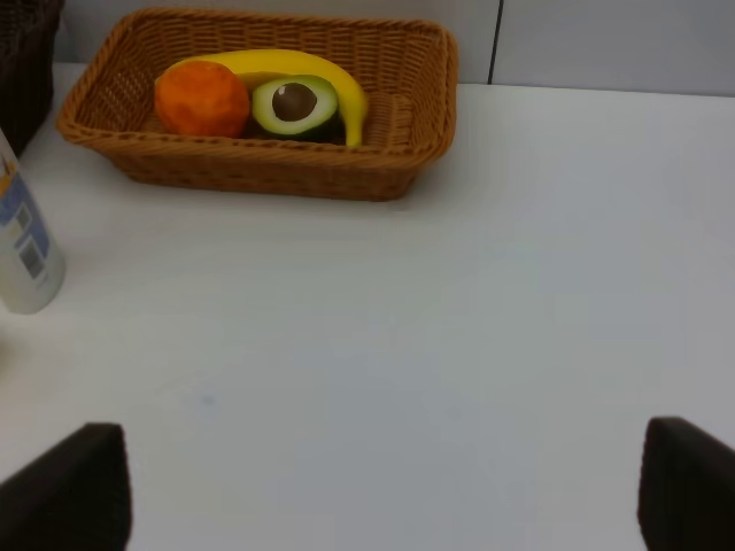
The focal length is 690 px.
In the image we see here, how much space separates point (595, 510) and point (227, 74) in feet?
1.38

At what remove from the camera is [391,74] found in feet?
2.11

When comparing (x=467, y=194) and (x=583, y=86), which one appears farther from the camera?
(x=583, y=86)

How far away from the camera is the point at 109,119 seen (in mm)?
571

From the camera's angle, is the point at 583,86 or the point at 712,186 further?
the point at 583,86

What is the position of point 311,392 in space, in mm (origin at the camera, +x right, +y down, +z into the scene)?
(-34, 71, 439)

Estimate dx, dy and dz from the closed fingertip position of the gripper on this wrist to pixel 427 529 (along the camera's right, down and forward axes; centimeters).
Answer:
(2.9, 10.5, 25.9)

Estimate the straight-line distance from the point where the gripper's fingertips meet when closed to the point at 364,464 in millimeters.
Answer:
295

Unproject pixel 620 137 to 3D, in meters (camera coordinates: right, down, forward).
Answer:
(0.228, -0.128, 0.623)

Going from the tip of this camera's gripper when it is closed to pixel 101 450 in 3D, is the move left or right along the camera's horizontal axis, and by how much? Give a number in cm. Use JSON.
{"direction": "left", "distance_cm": 4.4}

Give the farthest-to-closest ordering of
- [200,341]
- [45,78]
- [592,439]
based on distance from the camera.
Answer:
[45,78]
[200,341]
[592,439]

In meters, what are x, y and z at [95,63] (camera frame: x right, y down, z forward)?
(-0.221, -0.178, 0.574)

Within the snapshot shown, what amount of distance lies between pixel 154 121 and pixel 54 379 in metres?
0.27

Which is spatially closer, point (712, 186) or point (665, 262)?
point (665, 262)

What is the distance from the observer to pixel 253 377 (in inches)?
17.60

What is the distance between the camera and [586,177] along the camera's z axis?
58.5 centimetres

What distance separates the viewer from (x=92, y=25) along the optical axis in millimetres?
677

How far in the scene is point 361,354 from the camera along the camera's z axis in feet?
1.51

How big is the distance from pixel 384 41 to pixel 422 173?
132 millimetres

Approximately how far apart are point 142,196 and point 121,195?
1.8cm

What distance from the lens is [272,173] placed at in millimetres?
532

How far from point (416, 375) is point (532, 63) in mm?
367

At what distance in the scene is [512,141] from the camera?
0.62 m

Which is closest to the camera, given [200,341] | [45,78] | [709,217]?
[200,341]

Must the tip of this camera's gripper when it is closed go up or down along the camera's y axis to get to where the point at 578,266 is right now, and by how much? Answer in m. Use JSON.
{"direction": "up", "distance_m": 0.041}

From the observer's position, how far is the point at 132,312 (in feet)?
1.59

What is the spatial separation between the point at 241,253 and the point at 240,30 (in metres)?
0.23
